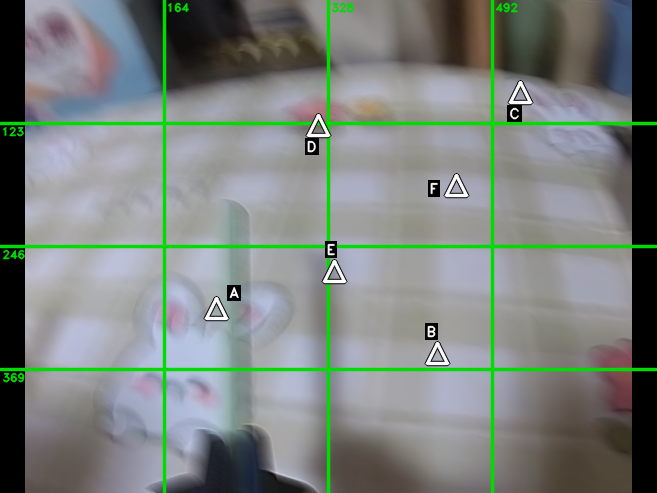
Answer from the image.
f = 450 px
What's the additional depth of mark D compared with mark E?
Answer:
11.2 cm
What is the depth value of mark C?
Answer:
32.8 cm
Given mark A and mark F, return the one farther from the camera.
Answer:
Mark F
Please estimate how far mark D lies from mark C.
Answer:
16.6 cm
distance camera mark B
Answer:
18.2 cm
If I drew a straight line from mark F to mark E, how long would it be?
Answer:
9.8 cm
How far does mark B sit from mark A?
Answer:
10.5 cm
